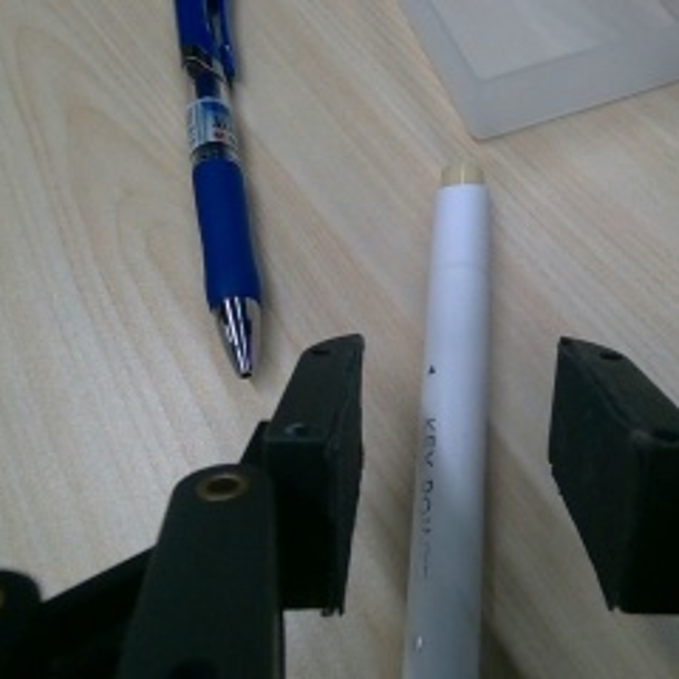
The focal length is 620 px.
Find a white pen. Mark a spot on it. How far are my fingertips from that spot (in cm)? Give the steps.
Where the fingertips would meet: at (446, 375), depth ≈ 11.2 cm
White pen: at (454, 369), depth ≈ 12.1 cm
Forward = object depth - fingertip depth = 12.1 - 11.2 = 0.9 cm
Right of the fingertips ≈ 0.2 cm
Down from the fingertips ≈ -0.1 cm
Total distance = √(forward² + right² + down²) = √(0.9² + 0.2² + (-0.1)²) = 0.9 cm
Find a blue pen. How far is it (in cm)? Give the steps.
Pixel: (210, 185)
Edge pixels: (193, 190), (244, 184)
Size in the image = √((244 - 193)² + (190 - 184)²) = 51 px
True size ≈ 1.2 cm
Depth = focal length · true size / size in the image = 620 · 1.2 / 51 = 14.6 cm
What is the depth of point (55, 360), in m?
0.14
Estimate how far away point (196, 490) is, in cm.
6.5
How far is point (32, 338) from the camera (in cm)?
14.1
